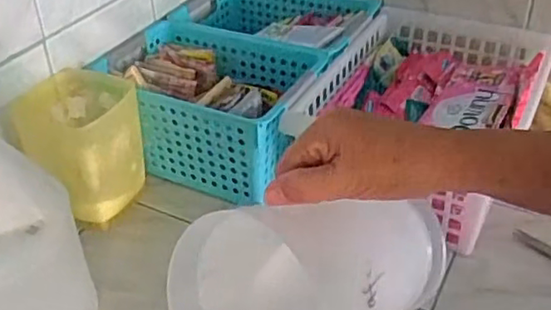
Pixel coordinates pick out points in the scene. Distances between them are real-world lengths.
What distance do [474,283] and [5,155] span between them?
481mm

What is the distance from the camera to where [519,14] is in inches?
32.65

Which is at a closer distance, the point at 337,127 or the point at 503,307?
the point at 337,127

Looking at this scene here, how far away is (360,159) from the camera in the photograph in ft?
1.162

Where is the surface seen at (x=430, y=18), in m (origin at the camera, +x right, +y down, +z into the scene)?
(0.220, -0.195, 0.877)

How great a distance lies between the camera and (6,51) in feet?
2.126

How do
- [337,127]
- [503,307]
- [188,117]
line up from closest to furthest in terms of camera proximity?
[337,127] → [503,307] → [188,117]

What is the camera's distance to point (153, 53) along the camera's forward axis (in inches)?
33.38

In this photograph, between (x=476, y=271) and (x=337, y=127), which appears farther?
(x=476, y=271)

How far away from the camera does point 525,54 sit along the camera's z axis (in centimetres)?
83.2

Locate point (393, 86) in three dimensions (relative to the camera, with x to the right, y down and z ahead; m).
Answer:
(0.159, -0.093, 0.835)

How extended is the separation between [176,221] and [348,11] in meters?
0.417

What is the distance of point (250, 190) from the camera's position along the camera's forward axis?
73.7 centimetres

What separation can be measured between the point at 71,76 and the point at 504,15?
0.576m

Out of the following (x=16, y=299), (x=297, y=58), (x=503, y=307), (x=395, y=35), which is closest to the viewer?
(x=16, y=299)

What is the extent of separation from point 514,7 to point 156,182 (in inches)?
20.90

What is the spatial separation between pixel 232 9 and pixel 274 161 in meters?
0.382

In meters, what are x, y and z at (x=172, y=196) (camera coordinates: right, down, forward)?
(-0.132, 0.053, 0.784)

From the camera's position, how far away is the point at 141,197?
775 millimetres

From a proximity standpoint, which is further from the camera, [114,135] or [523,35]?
[523,35]

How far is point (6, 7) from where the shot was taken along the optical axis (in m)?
0.631

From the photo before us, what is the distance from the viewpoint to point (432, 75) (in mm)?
831

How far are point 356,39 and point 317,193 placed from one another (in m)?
0.524
